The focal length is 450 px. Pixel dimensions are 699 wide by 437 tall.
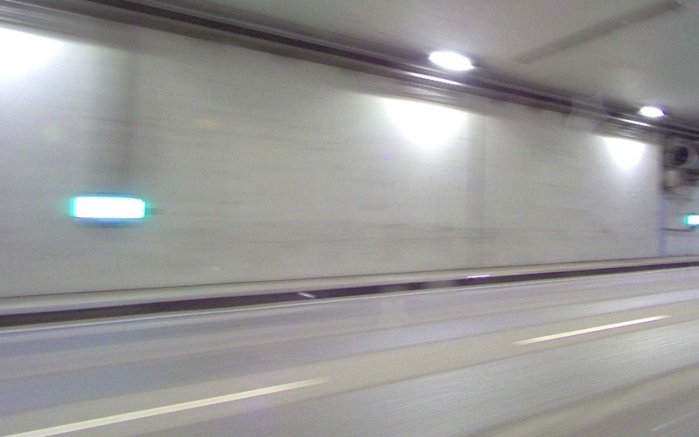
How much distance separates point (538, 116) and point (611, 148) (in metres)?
3.74

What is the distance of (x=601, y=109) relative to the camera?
563 inches

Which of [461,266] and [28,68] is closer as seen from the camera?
[28,68]

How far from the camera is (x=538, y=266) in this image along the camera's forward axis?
36.0 ft

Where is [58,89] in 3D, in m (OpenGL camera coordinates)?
(-4.58, 1.96, -7.12)

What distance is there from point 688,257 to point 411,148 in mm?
11009

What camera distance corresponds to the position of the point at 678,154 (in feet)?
54.3

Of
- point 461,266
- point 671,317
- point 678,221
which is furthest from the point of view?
point 678,221

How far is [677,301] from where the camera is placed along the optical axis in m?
7.55

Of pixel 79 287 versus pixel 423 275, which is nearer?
pixel 79 287

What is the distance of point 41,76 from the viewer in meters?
7.02

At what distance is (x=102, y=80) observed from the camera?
292 inches

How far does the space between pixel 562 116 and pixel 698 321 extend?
8.51 metres

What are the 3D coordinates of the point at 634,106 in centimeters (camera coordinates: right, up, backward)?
(968, 366, -1482)

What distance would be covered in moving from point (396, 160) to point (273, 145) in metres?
2.97

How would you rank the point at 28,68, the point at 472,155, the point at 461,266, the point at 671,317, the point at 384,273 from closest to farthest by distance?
1. the point at 671,317
2. the point at 28,68
3. the point at 384,273
4. the point at 461,266
5. the point at 472,155

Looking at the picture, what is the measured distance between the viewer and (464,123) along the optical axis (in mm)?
11321

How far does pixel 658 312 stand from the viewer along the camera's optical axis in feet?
21.8

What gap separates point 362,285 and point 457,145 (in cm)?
479

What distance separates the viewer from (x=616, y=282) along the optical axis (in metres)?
9.50

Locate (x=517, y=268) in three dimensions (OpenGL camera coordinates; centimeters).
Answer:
(401, -114, -1049)

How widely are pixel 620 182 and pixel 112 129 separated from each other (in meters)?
15.1

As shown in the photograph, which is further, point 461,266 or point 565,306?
point 461,266
